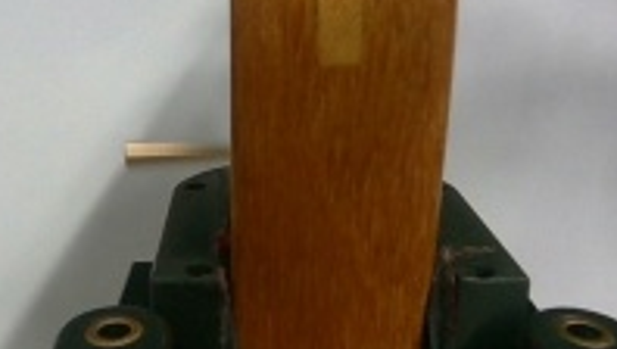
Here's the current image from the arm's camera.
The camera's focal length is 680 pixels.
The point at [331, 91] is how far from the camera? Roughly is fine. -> around 0.07 meters
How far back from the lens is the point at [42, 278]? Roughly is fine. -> around 0.24 meters
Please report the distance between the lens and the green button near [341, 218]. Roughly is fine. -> There isn't a green button in this view.
